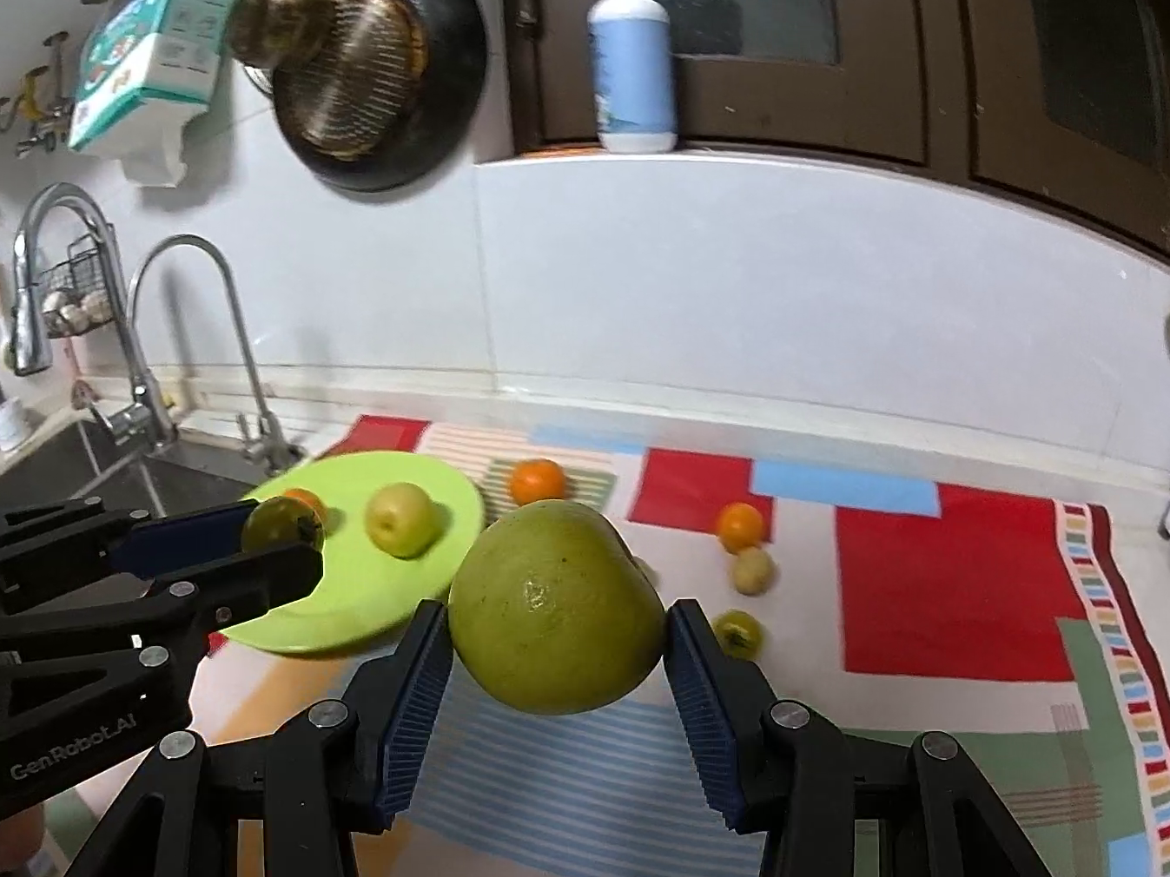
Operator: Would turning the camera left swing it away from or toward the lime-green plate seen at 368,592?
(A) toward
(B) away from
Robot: (A)
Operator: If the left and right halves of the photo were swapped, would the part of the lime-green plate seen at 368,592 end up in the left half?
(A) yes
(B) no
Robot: (B)
